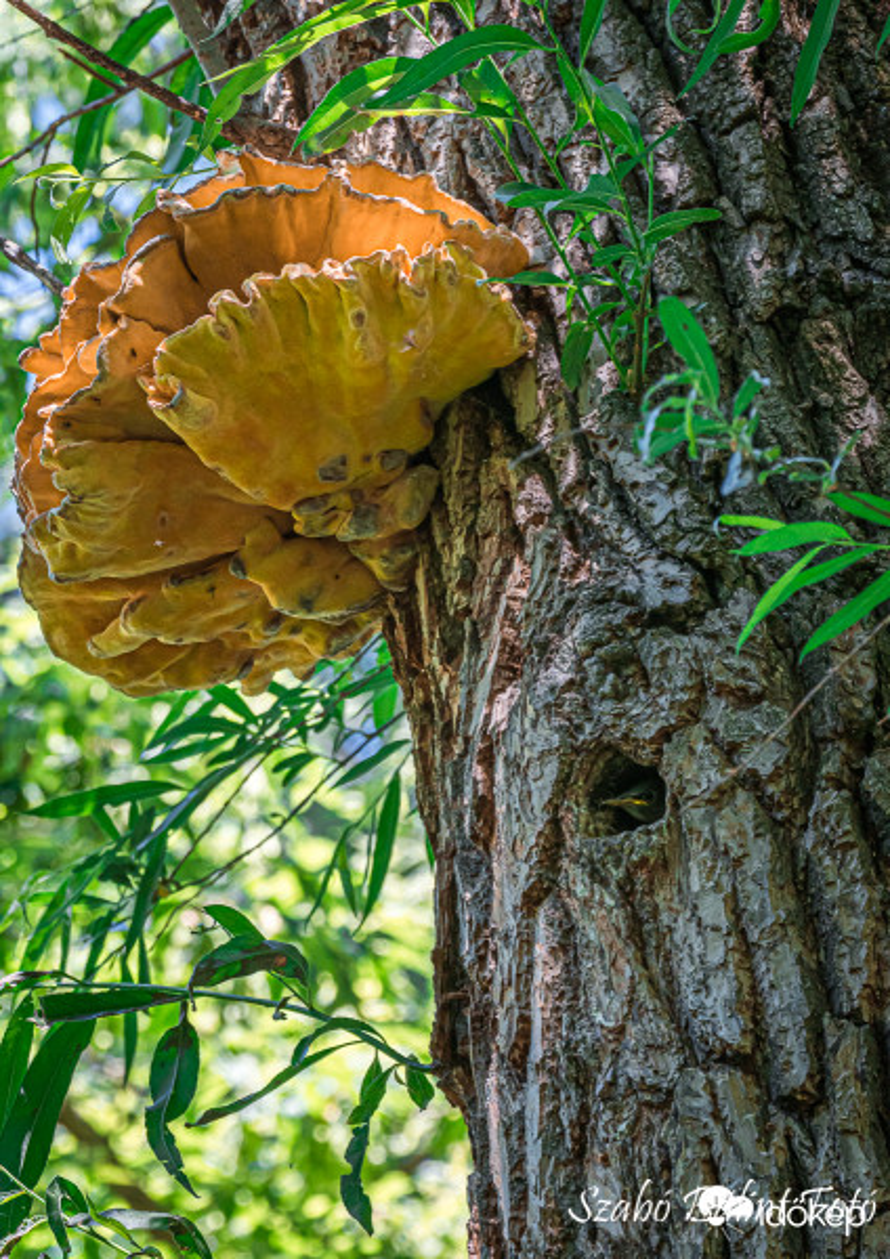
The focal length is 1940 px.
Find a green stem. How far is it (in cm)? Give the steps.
Location: (250, 999)
Edges: (57, 987), (431, 1062)
Size in the image = √((431 - 57)² + (1062 - 987)²) = 381 px
Actual size ≈ 18.7 cm
Depth = focal length × actual size / size in the image = 1940 × 18.7 / 381 = 95.2 cm
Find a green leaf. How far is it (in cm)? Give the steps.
Location: (173, 1094)
Edges: (166, 1169), (183, 1004)
Size in the image = √((183 - 166)² + (1169 - 1004)²) = 166 px
Actual size ≈ 8.2 cm
Depth = focal length × actual size / size in the image = 1940 × 8.2 / 166 = 95.8 cm
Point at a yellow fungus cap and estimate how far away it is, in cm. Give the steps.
Location: (252, 420)
Edges: (80, 668), (420, 177)
Size in the image = √((420 - 80)² + (668 - 177)²) = 597 px
Actual size ≈ 27.4 cm
Depth = focal length × actual size / size in the image = 1940 × 27.4 / 597 = 89.0 cm
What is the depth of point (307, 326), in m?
0.840
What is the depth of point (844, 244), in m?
0.898
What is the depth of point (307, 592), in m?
0.943
